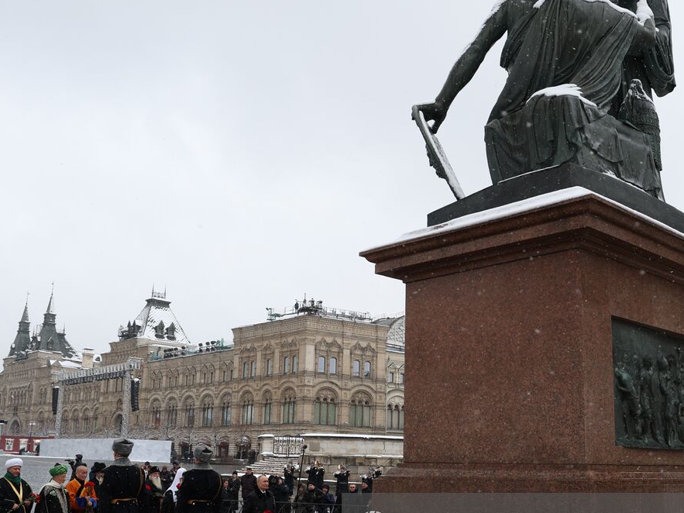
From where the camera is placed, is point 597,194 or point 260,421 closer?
point 597,194

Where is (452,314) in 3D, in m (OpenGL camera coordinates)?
(0.74, -0.39, -5.37)

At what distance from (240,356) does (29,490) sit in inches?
2433

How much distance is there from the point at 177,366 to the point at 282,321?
1825 centimetres

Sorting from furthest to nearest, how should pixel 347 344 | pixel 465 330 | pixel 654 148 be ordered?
pixel 347 344 → pixel 654 148 → pixel 465 330

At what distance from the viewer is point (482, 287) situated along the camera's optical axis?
17.2ft

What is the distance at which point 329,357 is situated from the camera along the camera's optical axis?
2557 inches

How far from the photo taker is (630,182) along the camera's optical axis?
597 centimetres

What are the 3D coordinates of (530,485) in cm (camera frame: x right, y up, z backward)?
(106, -129, -447)

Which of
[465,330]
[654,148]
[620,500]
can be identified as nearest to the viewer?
[620,500]

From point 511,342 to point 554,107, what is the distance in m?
1.77

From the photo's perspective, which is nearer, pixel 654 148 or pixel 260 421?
pixel 654 148

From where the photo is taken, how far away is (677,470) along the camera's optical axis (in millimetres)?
5083

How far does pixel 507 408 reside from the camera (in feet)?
15.8

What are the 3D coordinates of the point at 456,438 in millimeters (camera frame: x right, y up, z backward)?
(730, -1162, -5053)

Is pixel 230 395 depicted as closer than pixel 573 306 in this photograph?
No

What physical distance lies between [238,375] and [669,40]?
65.9 m

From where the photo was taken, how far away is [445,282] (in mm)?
5486

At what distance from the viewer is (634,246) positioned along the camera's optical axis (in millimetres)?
4946

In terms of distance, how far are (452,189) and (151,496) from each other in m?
6.43

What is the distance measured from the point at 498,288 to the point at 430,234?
62cm

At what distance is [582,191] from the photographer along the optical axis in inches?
185

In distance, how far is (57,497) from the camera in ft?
30.7
